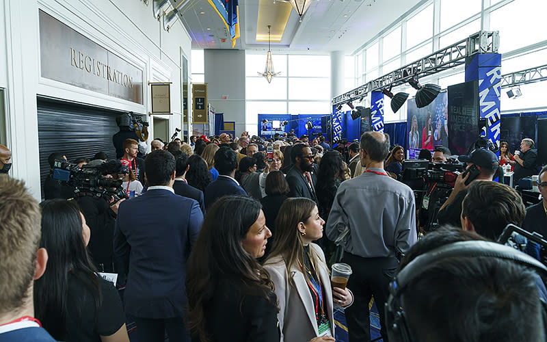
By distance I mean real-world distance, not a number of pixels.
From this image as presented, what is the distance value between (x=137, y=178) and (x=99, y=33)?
253cm

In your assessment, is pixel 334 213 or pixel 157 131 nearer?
pixel 334 213

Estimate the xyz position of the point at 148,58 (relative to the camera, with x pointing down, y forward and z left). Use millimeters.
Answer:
(-2412, 7652, 2690)

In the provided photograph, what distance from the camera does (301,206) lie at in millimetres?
1970

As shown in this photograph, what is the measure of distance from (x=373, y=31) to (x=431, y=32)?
407 cm

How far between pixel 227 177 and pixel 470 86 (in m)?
4.99

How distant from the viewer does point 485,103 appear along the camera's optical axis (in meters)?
5.96

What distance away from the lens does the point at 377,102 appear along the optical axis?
1198 cm

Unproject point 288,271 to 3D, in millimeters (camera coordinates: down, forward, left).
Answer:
(471, 1668, -72)

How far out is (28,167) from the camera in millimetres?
3494

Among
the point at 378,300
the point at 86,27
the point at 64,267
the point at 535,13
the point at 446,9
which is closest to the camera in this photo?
the point at 64,267

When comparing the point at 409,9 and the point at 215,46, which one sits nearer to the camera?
the point at 409,9

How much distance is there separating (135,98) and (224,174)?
455 cm

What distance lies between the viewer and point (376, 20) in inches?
614

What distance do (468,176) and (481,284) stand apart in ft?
8.81

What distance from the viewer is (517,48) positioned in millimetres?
9492

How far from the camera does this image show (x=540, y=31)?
8664 mm

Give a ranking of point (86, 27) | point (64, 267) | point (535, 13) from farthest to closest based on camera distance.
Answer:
point (535, 13) → point (86, 27) → point (64, 267)

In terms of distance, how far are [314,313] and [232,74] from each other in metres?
20.5

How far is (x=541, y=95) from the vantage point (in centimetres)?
915

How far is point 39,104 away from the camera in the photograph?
401cm

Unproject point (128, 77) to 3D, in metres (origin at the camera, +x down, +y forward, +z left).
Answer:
(-1.71, 6.54, 2.66)

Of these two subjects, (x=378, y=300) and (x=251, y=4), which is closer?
(x=378, y=300)
